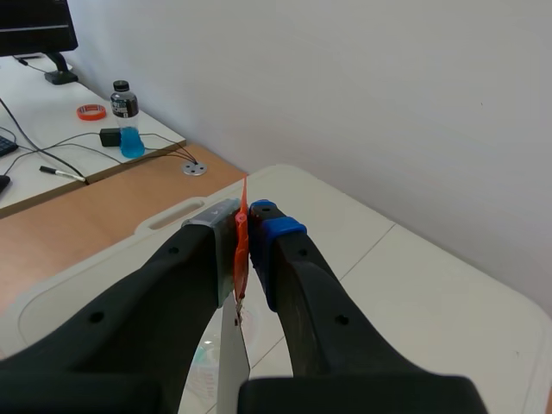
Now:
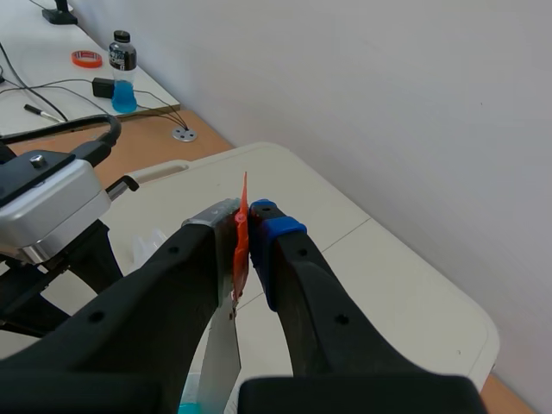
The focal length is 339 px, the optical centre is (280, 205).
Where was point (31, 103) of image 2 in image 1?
[45, 163]
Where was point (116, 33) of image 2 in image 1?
[115, 83]
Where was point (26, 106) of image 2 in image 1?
[41, 168]
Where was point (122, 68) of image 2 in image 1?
[125, 116]
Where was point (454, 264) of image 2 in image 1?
[490, 257]
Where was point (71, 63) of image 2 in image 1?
[77, 119]
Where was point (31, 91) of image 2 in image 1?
[44, 153]
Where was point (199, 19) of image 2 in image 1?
[192, 56]
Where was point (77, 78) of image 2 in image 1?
[85, 133]
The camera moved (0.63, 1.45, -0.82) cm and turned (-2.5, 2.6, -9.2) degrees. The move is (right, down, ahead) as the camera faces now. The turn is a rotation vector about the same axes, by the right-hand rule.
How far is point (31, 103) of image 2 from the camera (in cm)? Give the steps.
Match in image 1: (45, 163)
Lens distortion: small
With the camera's turn undone = (45, 163) rotated by (2.5, -2.6, 9.2) degrees = (31, 106)
Parallax in y = 106 - 103 = 3 px, too small to triangulate
Depth ~ 91.7 cm
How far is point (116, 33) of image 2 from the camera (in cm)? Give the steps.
Match in image 1: (115, 83)
Lens distortion: small
With the camera's turn undone = (115, 83) rotated by (2.5, -2.6, 9.2) degrees = (116, 36)
Parallax in y = 36 - 33 = 3 px, too small to triangulate
Depth ~ 88.8 cm
